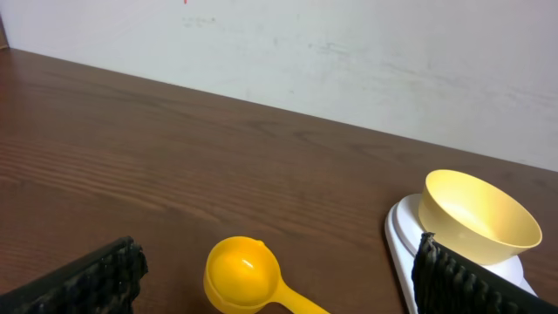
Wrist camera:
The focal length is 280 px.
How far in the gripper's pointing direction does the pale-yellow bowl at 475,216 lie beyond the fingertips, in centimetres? approximately 20.8cm
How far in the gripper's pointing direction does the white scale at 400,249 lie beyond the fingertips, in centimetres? approximately 16.3cm
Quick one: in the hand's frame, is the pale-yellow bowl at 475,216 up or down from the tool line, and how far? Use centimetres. down by 14.6cm
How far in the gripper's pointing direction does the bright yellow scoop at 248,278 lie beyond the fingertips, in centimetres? approximately 10.3cm
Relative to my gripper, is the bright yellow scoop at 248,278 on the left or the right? left
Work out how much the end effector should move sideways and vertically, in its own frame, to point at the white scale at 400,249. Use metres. right by 0.131m; down by 0.155m
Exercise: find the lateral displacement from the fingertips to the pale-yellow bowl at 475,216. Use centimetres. right by 23.9cm
